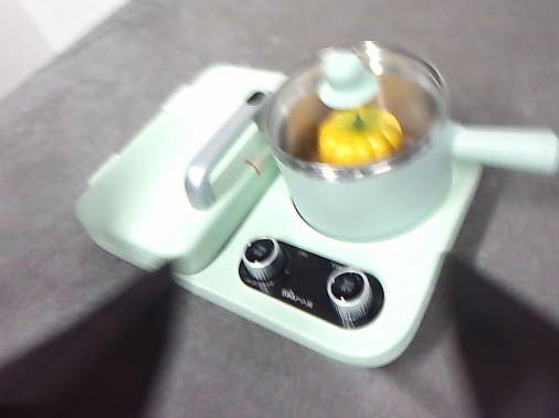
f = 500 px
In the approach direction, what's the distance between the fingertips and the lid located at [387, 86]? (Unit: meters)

Around 0.35 m to go.

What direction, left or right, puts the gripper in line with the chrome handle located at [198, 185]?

Looks like left.

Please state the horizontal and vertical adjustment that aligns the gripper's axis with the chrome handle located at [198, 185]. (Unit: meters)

Move the gripper 0.10 m left and 0.12 m down.

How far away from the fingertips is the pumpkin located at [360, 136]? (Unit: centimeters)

34 cm.

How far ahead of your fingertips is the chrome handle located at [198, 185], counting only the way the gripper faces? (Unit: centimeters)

The chrome handle located at [198, 185]: 30 cm.

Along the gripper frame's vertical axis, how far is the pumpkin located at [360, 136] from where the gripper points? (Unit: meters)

For the arm to point straight at the pumpkin located at [360, 136], its up/down shift in the tool frame is 0.08 m down.

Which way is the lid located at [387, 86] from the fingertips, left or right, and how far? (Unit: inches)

My estimate is 3 in right.

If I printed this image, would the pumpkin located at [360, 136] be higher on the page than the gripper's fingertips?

Yes.

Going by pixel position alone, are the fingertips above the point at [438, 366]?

Yes.

